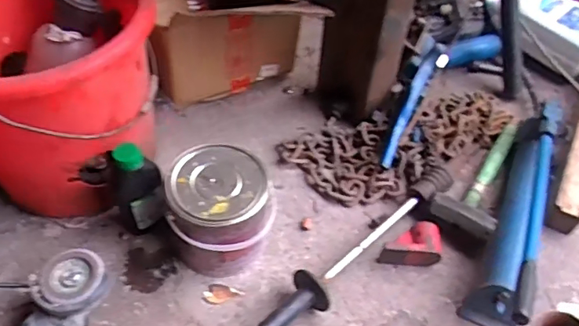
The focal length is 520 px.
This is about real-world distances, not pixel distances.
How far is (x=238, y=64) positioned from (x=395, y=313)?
583 millimetres

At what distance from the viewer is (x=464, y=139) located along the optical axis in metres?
1.077

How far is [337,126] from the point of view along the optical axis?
42.78 inches

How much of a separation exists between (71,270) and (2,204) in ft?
0.934

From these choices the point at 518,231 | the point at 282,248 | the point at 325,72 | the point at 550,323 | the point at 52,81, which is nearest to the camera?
the point at 550,323

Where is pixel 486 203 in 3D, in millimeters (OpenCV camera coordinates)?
(376, 77, 998)

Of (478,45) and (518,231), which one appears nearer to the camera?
(518,231)

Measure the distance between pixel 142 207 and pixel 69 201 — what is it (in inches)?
4.91

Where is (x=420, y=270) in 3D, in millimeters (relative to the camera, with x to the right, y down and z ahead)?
(225, 185, 896)

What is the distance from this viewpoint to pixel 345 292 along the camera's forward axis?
0.869 meters

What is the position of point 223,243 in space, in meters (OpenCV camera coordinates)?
(-0.099, 0.120, 0.784)

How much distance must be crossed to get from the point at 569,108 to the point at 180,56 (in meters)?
0.855

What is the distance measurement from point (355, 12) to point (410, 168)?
321mm

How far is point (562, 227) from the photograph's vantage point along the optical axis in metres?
0.948

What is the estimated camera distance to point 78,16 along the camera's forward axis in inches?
33.90

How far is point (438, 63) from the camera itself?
106.0 centimetres

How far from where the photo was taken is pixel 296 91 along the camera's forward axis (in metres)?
1.169

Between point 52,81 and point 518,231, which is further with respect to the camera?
point 518,231

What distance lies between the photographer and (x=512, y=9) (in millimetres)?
1117

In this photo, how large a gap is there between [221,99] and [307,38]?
27.7 cm

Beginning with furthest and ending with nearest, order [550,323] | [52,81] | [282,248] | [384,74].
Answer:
[384,74]
[282,248]
[52,81]
[550,323]

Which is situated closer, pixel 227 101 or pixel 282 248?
pixel 282 248

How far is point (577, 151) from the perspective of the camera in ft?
3.297
